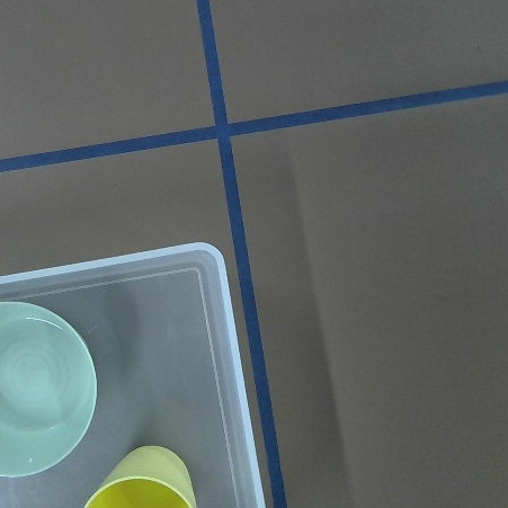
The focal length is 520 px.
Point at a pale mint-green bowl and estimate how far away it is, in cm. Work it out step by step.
Position in the image: (9, 375)
Endpoints: (11, 302), (11, 475)
Apparent size = 475 - 302 = 173 px
True size ≈ 12.3 cm
Distance = focal length * true size / apparent size = 520 * 12.3 / 173 = 37.0 cm
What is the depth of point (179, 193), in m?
0.405
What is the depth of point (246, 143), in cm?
40.5
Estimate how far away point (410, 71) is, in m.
0.403
